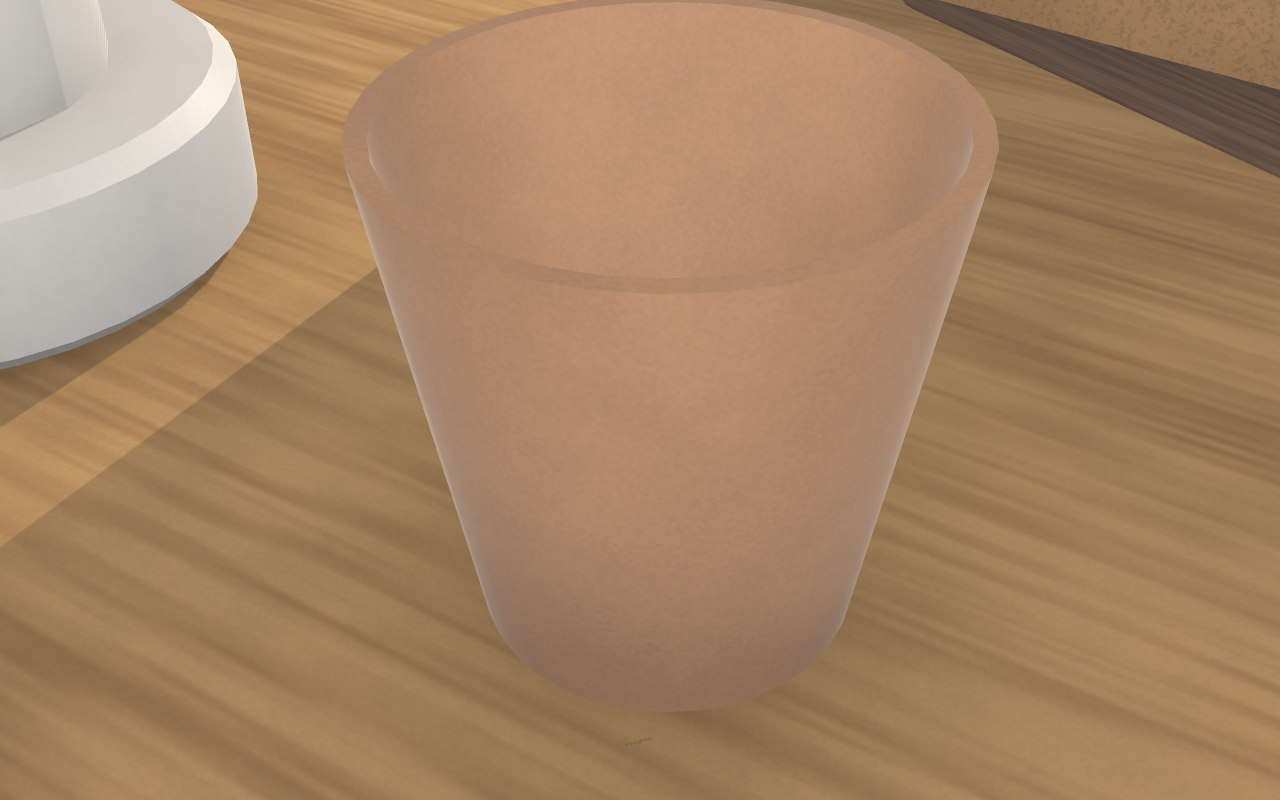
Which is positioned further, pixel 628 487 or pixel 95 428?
pixel 95 428

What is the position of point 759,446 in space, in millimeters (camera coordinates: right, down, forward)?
(14, 5, 172)

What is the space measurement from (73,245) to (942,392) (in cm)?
15.7

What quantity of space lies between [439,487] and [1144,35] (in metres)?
0.233

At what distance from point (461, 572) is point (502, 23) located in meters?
0.083

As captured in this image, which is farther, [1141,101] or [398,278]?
[1141,101]

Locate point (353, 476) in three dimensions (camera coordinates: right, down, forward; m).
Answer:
(-0.048, 0.013, 0.251)

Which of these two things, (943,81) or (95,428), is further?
(95,428)

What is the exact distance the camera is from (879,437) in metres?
0.185

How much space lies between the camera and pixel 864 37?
0.675 ft

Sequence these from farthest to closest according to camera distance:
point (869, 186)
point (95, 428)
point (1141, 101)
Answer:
point (1141, 101) → point (95, 428) → point (869, 186)

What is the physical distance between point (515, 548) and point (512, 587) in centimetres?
1.0

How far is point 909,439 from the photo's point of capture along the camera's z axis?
258mm

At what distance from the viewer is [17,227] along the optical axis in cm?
26.0

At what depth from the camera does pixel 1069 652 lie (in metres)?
0.218

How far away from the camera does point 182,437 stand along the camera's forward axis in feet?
0.853

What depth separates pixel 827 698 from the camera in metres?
0.211

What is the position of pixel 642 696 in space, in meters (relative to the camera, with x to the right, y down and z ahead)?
(0.000, 0.041, 0.207)

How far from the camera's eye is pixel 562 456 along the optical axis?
0.574 ft

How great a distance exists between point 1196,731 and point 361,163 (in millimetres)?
134

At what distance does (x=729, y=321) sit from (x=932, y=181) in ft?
0.175

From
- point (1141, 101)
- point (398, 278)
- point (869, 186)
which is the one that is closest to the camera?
point (398, 278)

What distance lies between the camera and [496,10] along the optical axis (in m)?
0.410
